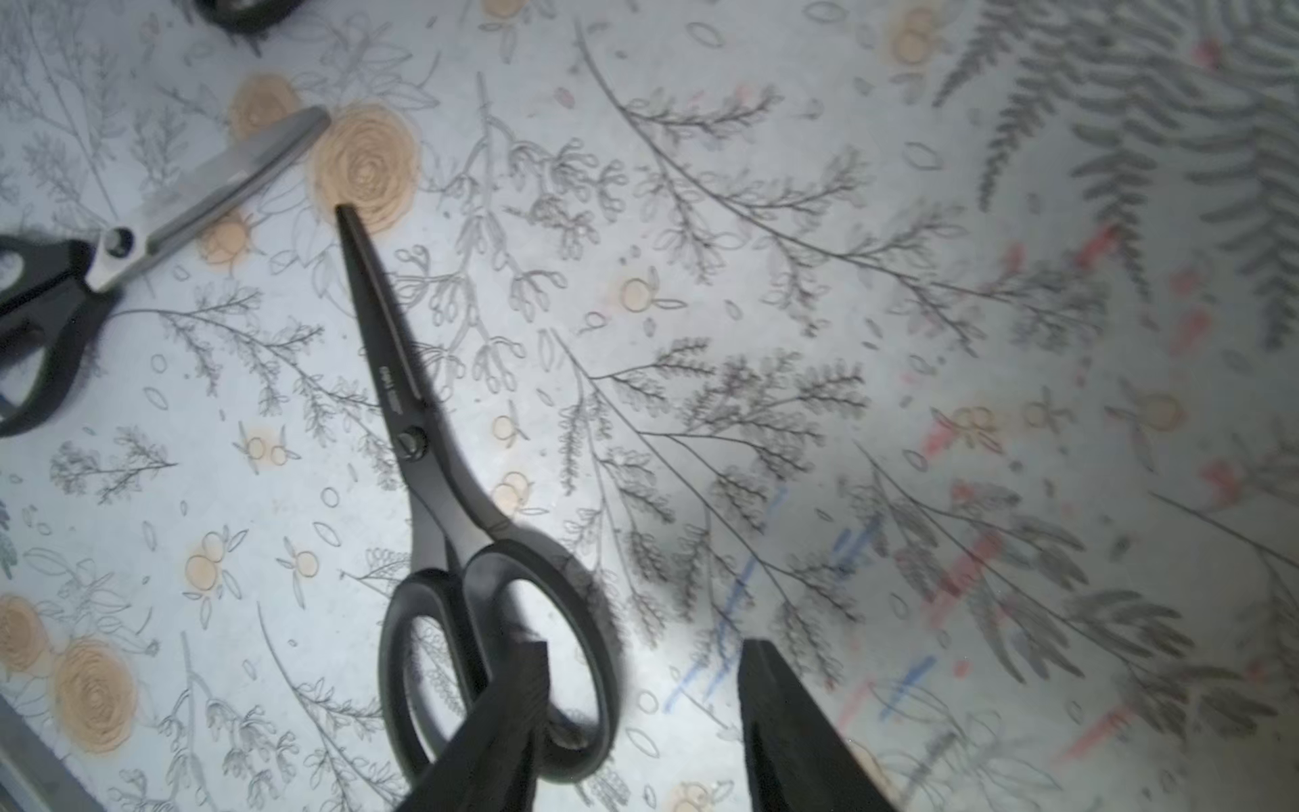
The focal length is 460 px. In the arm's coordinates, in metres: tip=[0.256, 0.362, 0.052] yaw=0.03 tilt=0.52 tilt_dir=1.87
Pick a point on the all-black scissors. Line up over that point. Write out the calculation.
All-black scissors: at (420, 448)
Where the gripper would land: (664, 599)
Gap right in the picture ≈ -0.073 m
Gap up in the picture ≈ 0.040 m
Picture right, in the arm's axes = (cos(yaw), sin(yaw)) = (cos(0.03), sin(0.03)) = (1.000, 0.030)
Picture up, in the arm's axes = (-sin(yaw), cos(yaw)) = (-0.030, 1.000)
Move = gap right × picture right + gap up × picture up = -0.073 × (1.000, 0.030) + 0.040 × (-0.030, 1.000) = (-0.074, 0.038) m
New position = tip + move = (0.256, 0.362) + (-0.074, 0.038) = (0.182, 0.400) m
Length of the move = √((-0.074)² + 0.038²) = 0.083 m
Lined up to begin with (within 0.02 m)? 0.083 ≥ 0.02, so no
